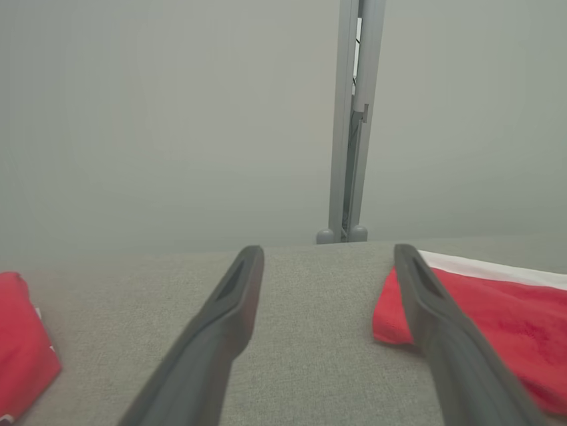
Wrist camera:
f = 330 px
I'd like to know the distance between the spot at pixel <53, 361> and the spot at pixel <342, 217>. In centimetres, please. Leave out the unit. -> 56.6
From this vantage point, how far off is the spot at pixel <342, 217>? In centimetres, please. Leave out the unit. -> 72.5
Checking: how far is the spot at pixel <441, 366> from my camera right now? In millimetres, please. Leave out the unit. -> 65
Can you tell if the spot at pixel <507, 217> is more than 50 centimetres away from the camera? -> yep
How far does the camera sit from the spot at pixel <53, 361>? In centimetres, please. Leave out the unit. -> 25.6
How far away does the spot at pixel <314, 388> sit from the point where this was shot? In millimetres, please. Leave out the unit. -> 231
